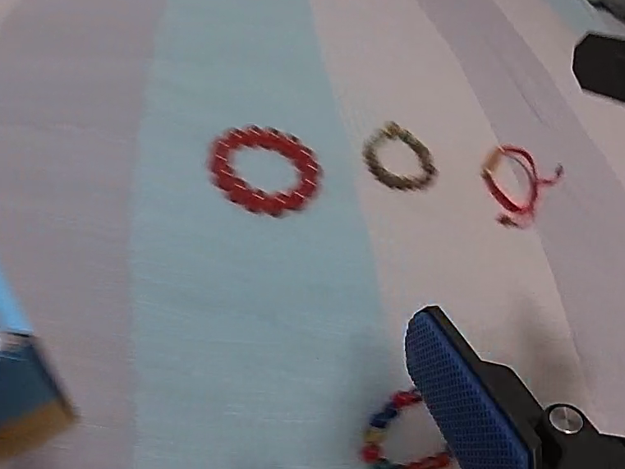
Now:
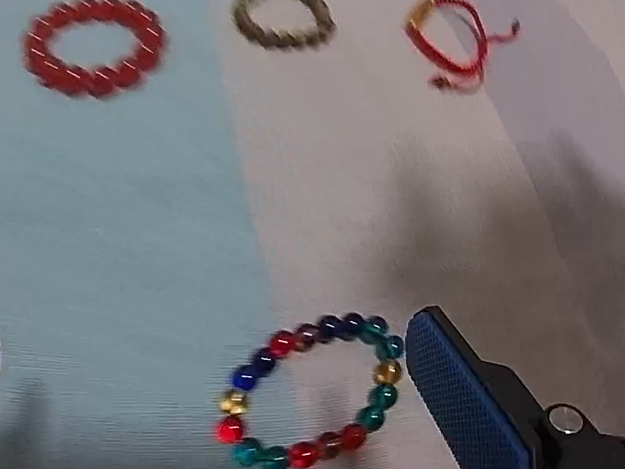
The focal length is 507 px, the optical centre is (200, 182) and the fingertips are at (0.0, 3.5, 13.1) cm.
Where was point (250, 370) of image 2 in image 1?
[382, 416]
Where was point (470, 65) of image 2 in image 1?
[525, 205]
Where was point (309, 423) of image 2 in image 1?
[417, 452]
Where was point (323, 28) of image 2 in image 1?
[428, 173]
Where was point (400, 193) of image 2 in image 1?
[476, 304]
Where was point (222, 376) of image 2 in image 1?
[363, 419]
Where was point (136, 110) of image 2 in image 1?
[303, 229]
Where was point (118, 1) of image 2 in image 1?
[281, 134]
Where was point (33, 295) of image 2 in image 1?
[237, 361]
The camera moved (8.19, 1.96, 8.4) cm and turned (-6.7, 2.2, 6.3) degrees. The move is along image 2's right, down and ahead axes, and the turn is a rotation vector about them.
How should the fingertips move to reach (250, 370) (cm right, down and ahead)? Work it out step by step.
In image 1: (382, 416)
Lens distortion: too large to triangulate
Depth: about 16.8 cm
Right of the camera: about 1.7 cm
Down from the camera: about 6.6 cm
From the fingertips = (right, down, depth) - fingertips = (1.7, 6.6, 16.8) - (0.0, 3.5, 13.1) = (1.7, 3.1, 3.7) cm
Between the fingers? no
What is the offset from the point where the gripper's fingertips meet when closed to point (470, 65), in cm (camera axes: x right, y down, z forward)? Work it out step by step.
In image 1: (525, 205)
Lens distortion: too large to triangulate
Depth: about 25.5 cm
Right of the camera: about 15.4 cm
Down from the camera: about -6.7 cm
From the fingertips = (right, down, depth) - fingertips = (15.4, -6.7, 25.5) - (0.0, 3.5, 13.1) = (15.4, -10.2, 12.4) cm
Between the fingers? no
